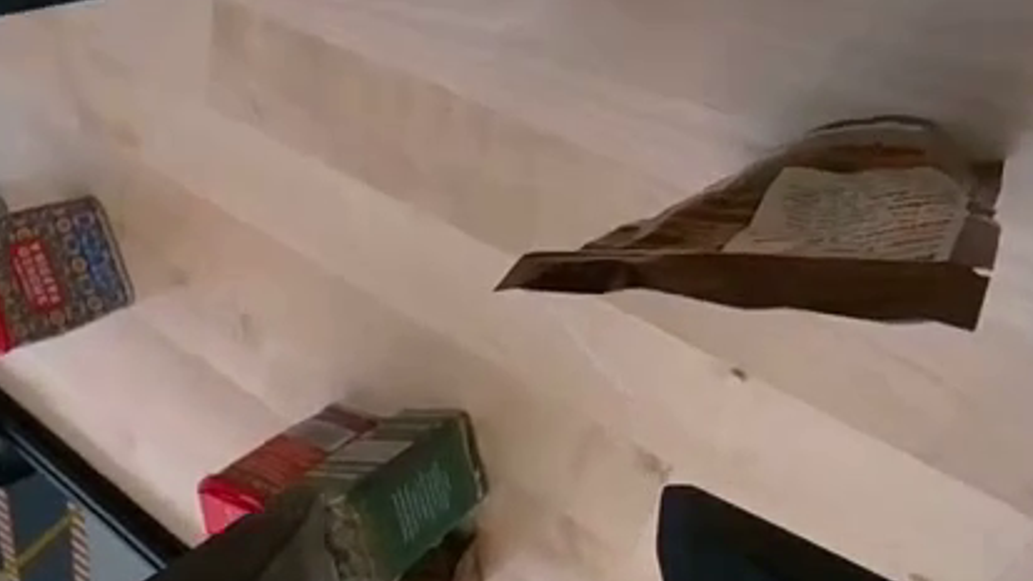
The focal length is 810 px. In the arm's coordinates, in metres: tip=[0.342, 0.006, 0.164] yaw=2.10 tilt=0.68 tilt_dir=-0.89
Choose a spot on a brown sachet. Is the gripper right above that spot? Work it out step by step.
Brown sachet: pixel (849, 230)
Where the gripper would land: (842, 238)
Offset right in the picture: about 0.017 m
Offset up in the picture: about 0.023 m
Picture right, in the arm's axes = (cos(yaw), sin(yaw)) = (cos(2.10), sin(2.10)) = (-0.505, 0.863)
Picture up, in the arm's axes = (-sin(yaw), cos(yaw)) = (-0.863, -0.505)
Move = offset right * picture right + offset up * picture up = 0.017 * (-0.505, 0.863) + 0.023 * (-0.863, -0.505) = (-0.028, 0.003) m
New position = tip + move = (0.342, 0.006) + (-0.028, 0.003) = (0.314, 0.009) m
Length of the move = sqrt((-0.028)^2 + 0.003^2) = 0.028 m
Lined up (within 0.02 m)? 0.028 >= 0.02, so no
